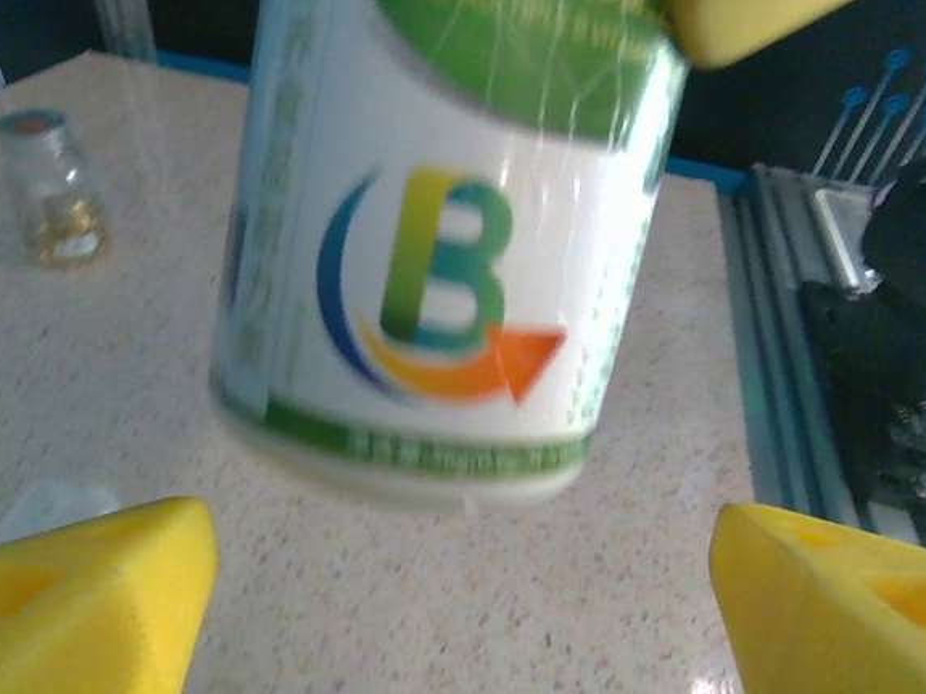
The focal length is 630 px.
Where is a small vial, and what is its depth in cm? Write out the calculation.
Pixel: (50, 187)
Edge pixels: (29, 110), (74, 265)
Size in the image = sqrt((74 - 29)**2 + (265 - 110)**2) = 161 px
Physical size ~ 9.9 cm
Distance = focal length * physical size / size in the image = 630 * 9.9 / 161 = 38.7 cm
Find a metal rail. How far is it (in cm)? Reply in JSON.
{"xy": [801, 343], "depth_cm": 43.7}
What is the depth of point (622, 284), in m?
0.067
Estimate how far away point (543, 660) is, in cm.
25.9
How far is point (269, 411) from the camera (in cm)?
6.1
